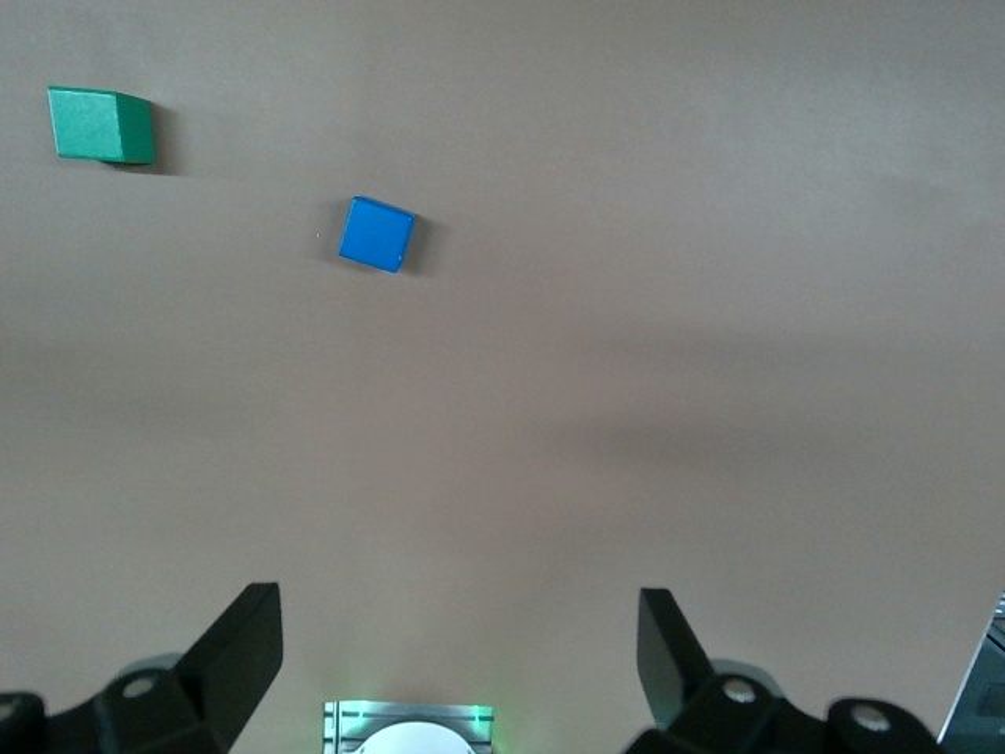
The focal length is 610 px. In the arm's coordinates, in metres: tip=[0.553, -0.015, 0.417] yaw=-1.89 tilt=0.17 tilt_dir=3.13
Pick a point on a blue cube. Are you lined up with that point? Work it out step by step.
Blue cube: pixel (379, 228)
Going straight down, the gripper lands at: (466, 319)
Error right in the image: about -0.067 m
Error up in the image: about 0.085 m
Image right, in the arm's axes = (cos(yaw), sin(yaw)) = (cos(-1.89), sin(-1.89)) = (-0.314, -0.949)
Image up, in the arm's axes = (-sin(yaw), cos(yaw)) = (0.949, -0.314)
Move = error right * image right + error up * image up = -0.067 * (-0.314, -0.949) + 0.085 * (0.949, -0.314) = (0.102, 0.037) m
New position = tip + move = (0.553, -0.015) + (0.102, 0.037) = (0.655, 0.022) m
Distance to move = sqrt(0.102^2 + 0.037^2) = 0.109 m
Lined up (within 0.02 m)? 0.109 >= 0.02, so no
